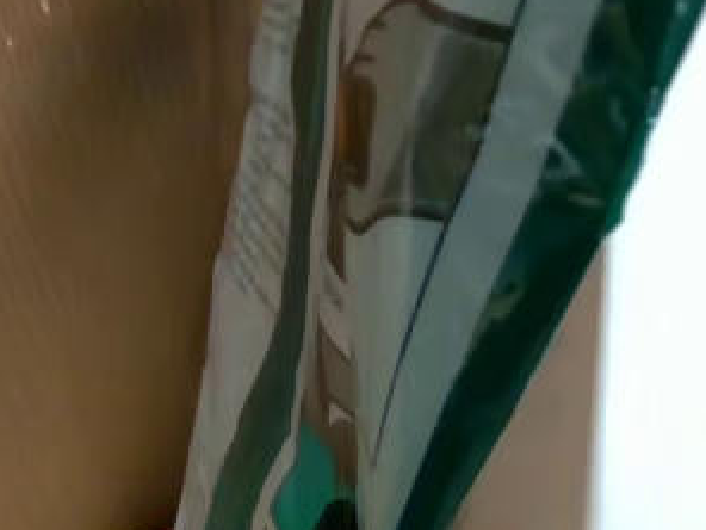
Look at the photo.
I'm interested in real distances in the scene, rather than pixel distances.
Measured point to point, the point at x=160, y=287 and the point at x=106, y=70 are 9.3 cm apart.
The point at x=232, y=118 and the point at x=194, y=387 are 12.5 cm apart.
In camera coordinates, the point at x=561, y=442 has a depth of 68.5 cm.
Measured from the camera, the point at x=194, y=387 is 36.3 cm away.
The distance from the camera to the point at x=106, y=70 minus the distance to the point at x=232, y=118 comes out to -4.7 cm.
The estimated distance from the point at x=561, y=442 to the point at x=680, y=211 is 23.5 cm.
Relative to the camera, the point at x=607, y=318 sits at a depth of 67.2 cm.
